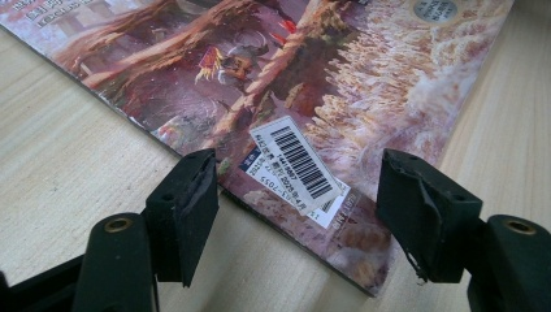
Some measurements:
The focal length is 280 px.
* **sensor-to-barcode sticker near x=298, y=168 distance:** 11.1cm
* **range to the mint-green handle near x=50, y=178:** not in this picture
